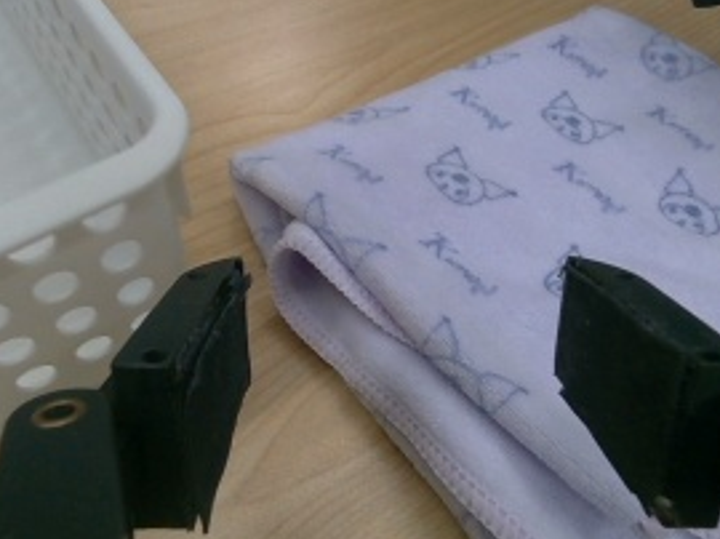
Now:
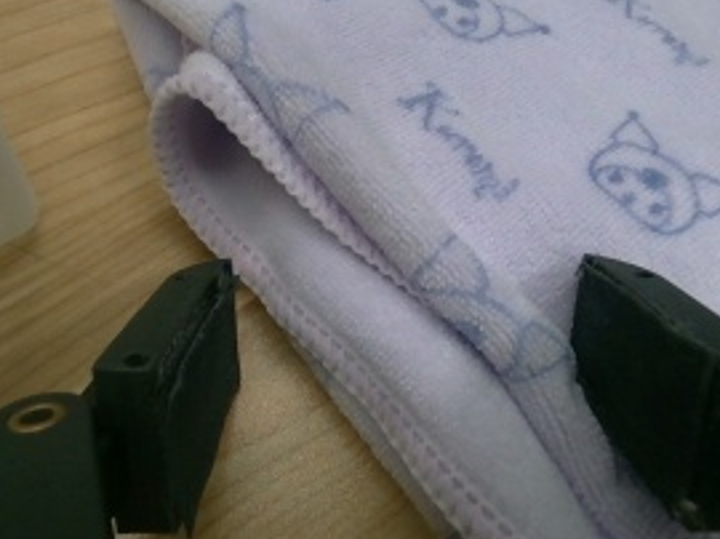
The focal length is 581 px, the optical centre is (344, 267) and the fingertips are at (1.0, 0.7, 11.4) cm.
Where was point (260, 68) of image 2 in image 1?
[333, 230]
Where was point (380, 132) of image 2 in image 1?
[410, 266]
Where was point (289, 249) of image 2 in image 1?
[356, 340]
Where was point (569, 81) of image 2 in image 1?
[530, 227]
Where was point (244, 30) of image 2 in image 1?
[322, 208]
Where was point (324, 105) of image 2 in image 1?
[370, 248]
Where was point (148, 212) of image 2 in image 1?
[261, 320]
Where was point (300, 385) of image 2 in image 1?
[364, 429]
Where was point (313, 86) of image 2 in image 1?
[364, 239]
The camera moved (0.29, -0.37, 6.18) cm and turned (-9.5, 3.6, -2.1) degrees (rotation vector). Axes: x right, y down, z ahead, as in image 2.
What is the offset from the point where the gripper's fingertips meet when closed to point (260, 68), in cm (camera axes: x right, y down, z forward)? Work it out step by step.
Match in image 1: (333, 230)
Lens distortion: small
With the camera's turn undone = (333, 230) rotated by (9.5, -3.6, 2.1) degrees = (299, 130)
Disparity in y = 130 - 68 = 62 px
Pixels from centre = 130 - 267 = -137 px
Depth = (focal length × move down - pixels from centre × move ahead) / disparity = (581 × (-0.37) - (-137) × 6.18) / 62 = (-214.97 - (-846.66)) / 62 = 631.69 / 62 = 10.2 cm
Right of the camera = (x - centre x) × depth / focal length = (260 - 344) × 10.2 / 581 = -1.5 cm
Down from the camera = (y - centre y) × depth / focal length = (68 - 267) × 10.2 / 581 = -3.5 cm
From the fingertips = (right, down, depth) - fingertips = (-1.5, -3.5, 10.2) - (1.0, 0.7, 11.4) = (-2.5, -4.2, -1.2) cm
Between the fingers? no
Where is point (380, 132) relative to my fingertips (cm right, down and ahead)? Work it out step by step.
Match in image 1: (410, 266)
Lens distortion: small
With the camera's turn undone = (410, 266) rotated by (9.5, -3.6, 2.1) degrees = (376, 171)
Disparity in y = 171 - 132 = 39 px
Pixels from centre = 171 - 267 = -96 px
Depth = (focal length × move down - pixels from centre × move ahead) / disparity = (581 × (-0.37) - (-96) × 6.18) / 39 = (-214.97 - (-593.28)) / 39 = 378.31 / 39 = 9.7 cm
Right of the camera = (x - centre x) × depth / focal length = (380 - 344) × 9.7 / 581 = 0.6 cm
Down from the camera = (y - centre y) × depth / focal length = (132 - 267) × 9.7 / 581 = -2.3 cm
From the fingertips = (right, down, depth) - fingertips = (0.6, -2.3, 9.7) - (1.0, 0.7, 11.4) = (-0.4, -3.0, -1.7) cm
Between the fingers? no
